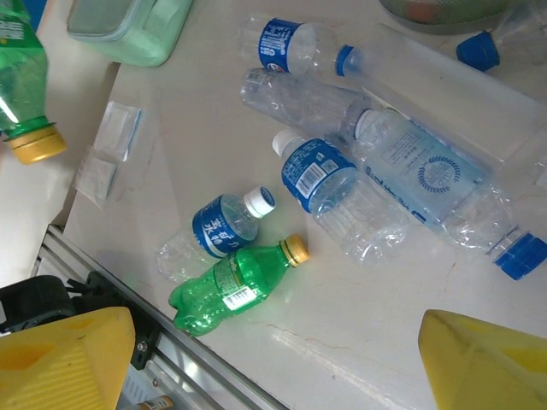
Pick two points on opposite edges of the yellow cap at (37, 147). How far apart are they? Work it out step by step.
Physical span ≈ 1.8 cm
Opposite edges: (32, 132), (42, 159)
Span in pixels = sqrt((42 - 32)^2 + (159 - 132)^2) = 29 px
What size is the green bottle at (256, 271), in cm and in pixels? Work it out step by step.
Physical span ≈ 15.7 cm
Opposite edges: (174, 319), (302, 245)
Span in pixels = sqrt((302 - 174)^2 + (319 - 245)^2) = 148 px
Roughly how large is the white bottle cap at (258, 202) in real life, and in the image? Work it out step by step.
Physical span ≈ 3.0 cm
Opposite edges: (248, 209), (271, 195)
Span in pixels = sqrt((271 - 248)^2 + (209 - 195)^2) = 27 px
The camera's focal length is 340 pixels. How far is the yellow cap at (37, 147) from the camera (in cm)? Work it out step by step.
Depth = focal length * physical span / span in pixels = 340 * 1.8 / 29 = 21.1 cm
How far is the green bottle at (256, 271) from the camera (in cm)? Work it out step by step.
Depth = focal length * physical span / span in pixels = 340 * 15.7 / 148 = 36.1 cm
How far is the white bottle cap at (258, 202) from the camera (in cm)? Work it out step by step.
Depth = focal length * physical span / span in pixels = 340 * 3.0 / 27 = 37.8 cm
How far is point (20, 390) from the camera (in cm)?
5.5
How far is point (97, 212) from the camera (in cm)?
60.8
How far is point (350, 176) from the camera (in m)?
0.296
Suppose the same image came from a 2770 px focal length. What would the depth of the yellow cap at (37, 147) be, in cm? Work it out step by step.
Depth = focal length * physical span / span in pixels = 2770 * 1.8 / 29 = 171.9 cm
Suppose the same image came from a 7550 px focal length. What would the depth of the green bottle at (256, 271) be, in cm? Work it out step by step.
Depth = focal length * physical span / span in pixels = 7550 * 15.7 / 148 = 800.9 cm
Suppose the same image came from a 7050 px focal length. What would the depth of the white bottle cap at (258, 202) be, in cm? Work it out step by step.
Depth = focal length * physical span / span in pixels = 7050 * 3.0 / 27 = 783.3 cm
